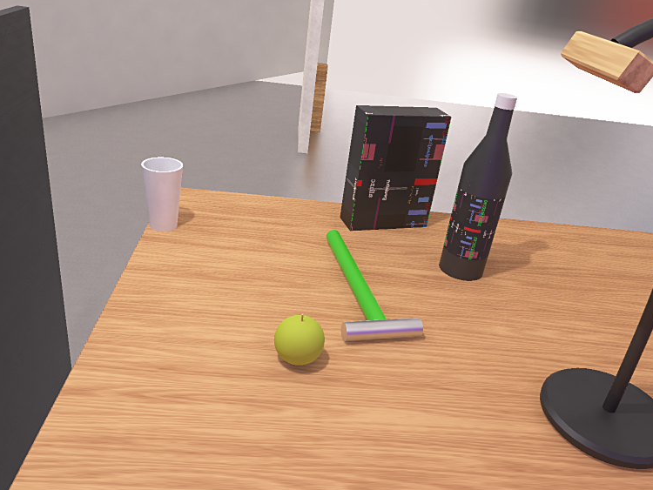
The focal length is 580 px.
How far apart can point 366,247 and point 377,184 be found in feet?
0.38

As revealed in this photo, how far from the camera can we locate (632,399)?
721 mm

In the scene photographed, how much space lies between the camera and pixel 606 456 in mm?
638

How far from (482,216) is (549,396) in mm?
306

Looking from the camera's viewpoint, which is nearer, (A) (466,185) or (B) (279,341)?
(B) (279,341)

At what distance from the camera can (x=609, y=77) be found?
453 mm

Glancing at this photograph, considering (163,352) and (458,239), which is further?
(458,239)

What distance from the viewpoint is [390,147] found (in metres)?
1.01

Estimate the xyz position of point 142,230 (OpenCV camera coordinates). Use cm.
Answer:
(-83.0, -6.7, 261.9)

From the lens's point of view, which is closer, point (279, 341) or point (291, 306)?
point (279, 341)

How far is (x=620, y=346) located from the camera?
0.85m

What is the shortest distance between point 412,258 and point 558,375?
1.110 feet

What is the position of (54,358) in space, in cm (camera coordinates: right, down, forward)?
(-59.0, 24.5, 126.0)

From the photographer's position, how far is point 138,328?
75.6 centimetres

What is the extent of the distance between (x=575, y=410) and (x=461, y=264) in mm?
318

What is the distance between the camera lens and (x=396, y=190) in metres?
1.06

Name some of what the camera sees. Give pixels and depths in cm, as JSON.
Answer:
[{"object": "bottle", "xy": [480, 198], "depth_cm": 89.4}, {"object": "box", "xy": [393, 166], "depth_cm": 103.4}, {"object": "cup", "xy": [162, 191], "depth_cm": 94.5}, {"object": "hammer", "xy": [368, 304], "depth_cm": 82.6}]

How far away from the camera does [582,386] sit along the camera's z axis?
73.0 cm
